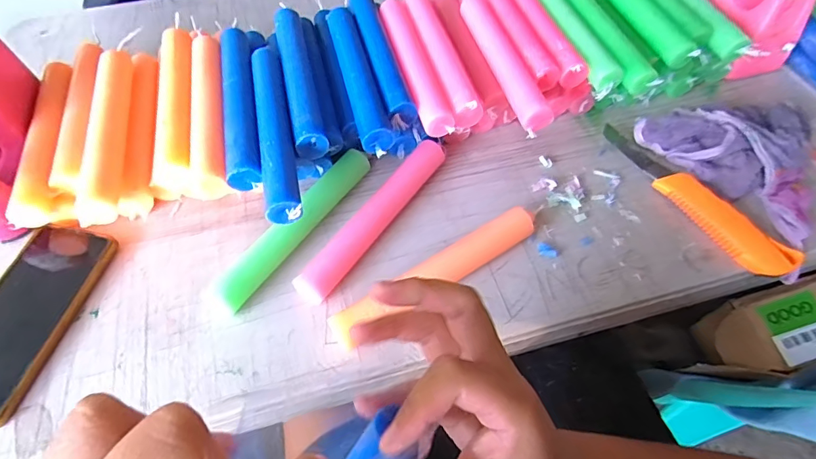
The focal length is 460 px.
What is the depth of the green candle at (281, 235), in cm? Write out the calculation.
Opposite edges: (362, 152), (219, 306)
Physical size: about 18.9 cm
Size in pixels = sqrt((362 - 219)^2 + (306 - 152)^2) = 210 px
Distance = focal length * physical size / size in pixels = 460 * 18.9 / 210 = 41.4 cm
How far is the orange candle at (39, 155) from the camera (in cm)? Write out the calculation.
Opposite edges: (46, 66), (50, 224)
Physical size: about 15.0 cm
Size in pixels = sqrt((50 - 46)^2 + (224 - 66)^2) = 158 px
Distance = focal length * physical size / size in pixels = 460 * 15.0 / 158 = 43.7 cm
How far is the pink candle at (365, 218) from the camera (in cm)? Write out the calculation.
Opposite edges: (441, 144), (301, 297)
Physical size: about 18.8 cm
Size in pixels = sqrt((441 - 301)^2 + (297 - 144)^2) = 207 px
Distance = focal length * physical size / size in pixels = 460 * 18.8 / 207 = 41.8 cm
